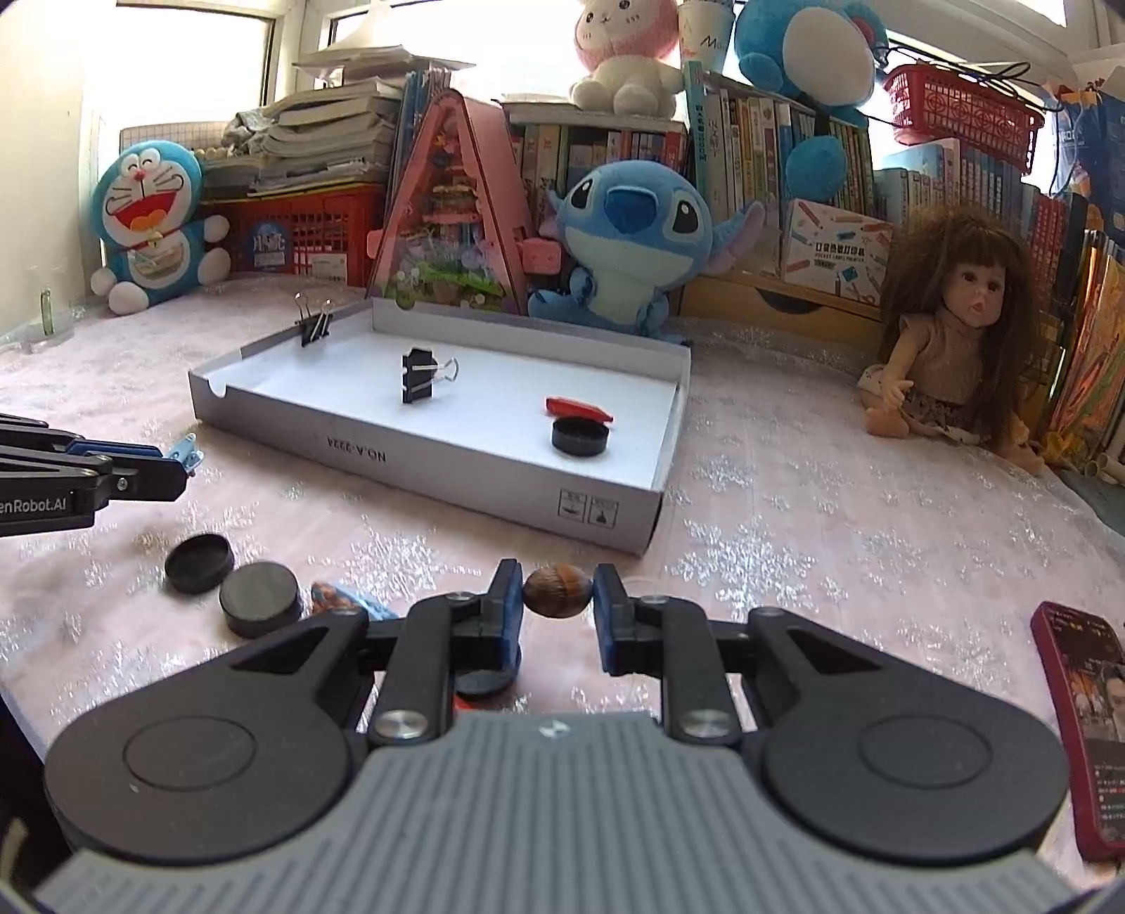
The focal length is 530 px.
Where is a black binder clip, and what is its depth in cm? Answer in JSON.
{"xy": [420, 369], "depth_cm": 33.8}
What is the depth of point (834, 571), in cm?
23.3
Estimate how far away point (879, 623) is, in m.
0.200
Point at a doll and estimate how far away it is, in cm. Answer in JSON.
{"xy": [958, 335], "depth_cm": 38.0}
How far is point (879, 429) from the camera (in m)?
0.391
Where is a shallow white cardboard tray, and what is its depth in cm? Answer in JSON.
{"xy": [337, 394], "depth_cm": 34.7}
